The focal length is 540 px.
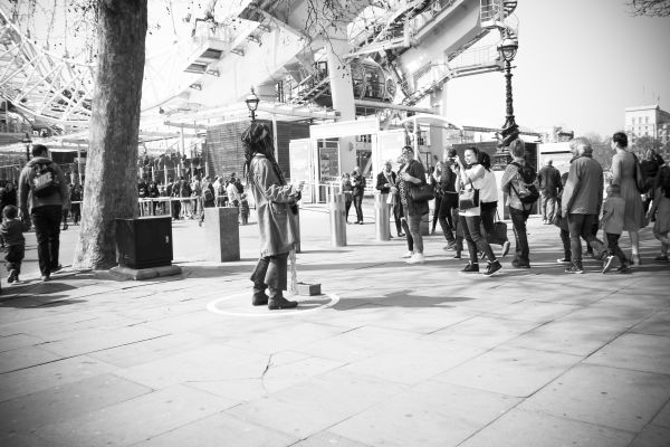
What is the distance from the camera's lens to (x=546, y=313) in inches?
208

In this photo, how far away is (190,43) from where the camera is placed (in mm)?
39500

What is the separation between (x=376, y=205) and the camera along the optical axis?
13.2 m

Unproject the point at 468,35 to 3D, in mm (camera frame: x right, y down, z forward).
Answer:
(9643, -13597, 38969)

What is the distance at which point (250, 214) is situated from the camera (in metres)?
25.8

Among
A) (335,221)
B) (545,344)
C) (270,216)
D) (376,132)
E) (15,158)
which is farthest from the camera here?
(15,158)

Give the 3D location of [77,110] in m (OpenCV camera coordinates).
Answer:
(-21.97, -9.68, 46.03)

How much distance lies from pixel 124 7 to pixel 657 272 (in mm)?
8903

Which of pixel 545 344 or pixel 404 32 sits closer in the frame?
pixel 545 344

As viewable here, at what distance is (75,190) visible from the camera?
86.3ft

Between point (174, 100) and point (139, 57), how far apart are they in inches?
1446

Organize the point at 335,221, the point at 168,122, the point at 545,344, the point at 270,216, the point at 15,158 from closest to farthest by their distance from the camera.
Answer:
the point at 545,344, the point at 270,216, the point at 335,221, the point at 168,122, the point at 15,158

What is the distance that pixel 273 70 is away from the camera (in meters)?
36.6

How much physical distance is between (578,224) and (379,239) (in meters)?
6.10

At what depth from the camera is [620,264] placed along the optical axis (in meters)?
7.79

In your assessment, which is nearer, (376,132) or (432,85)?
(376,132)

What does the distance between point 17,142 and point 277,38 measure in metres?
19.7

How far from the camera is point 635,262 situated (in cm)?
797

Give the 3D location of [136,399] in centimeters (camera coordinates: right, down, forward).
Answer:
(-126, 111, 342)

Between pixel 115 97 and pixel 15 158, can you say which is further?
pixel 15 158

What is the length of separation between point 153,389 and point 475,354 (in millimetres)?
2310

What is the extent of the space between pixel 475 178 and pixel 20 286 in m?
6.92

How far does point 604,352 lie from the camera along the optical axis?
157 inches
